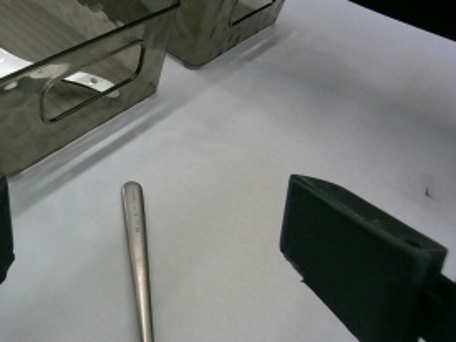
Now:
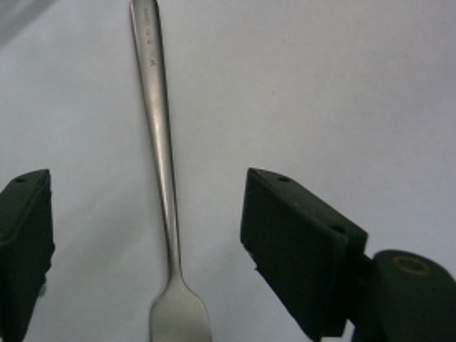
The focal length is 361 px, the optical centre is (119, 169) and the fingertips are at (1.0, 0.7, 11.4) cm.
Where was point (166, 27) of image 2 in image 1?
[148, 204]
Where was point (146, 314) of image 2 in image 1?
out of view
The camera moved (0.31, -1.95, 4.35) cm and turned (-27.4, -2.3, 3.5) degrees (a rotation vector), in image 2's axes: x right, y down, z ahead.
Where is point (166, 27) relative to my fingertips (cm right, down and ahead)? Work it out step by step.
Match in image 1: (148, 204)
Lens distortion: small
With the camera's turn undone = (148, 204) rotated by (27.4, 2.3, -3.5) degrees = (162, 21)
Disparity in y = 21 - 27 = -6 px, too small to triangulate
Estimated depth ≈ 16.9 cm
Right of the camera = (x - centre x) · depth / focal length = (166 - 119) · 16.9 / 361 = 2.2 cm
Down from the camera = (y - centre y) · depth / focal length = (27 - 169) · 16.9 / 361 = -6.6 cm
Offset = (right, down, depth) - fingertips = (2.2, -6.6, 16.9) - (1.0, 0.7, 11.4) = (1.2, -7.3, 5.5) cm
Between the fingers? no
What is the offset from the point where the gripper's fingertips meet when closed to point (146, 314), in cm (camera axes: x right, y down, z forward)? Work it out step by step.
Match in image 1: out of view, so can't triangulate
Estimated depth ≈ 14.3 cm
Right of the camera = (x - centre x) · depth / focal length = (146 - 119) · 14.3 / 361 = 1.1 cm
Down from the camera = (y - centre y) · depth / focal length = (314 - 169) · 14.3 / 361 = 5.7 cm
Offset = (right, down, depth) - fingertips = (1.1, 5.7, 14.3) - (1.0, 0.7, 11.4) = (0.1, 5.0, 2.9) cm
Between the fingers? no
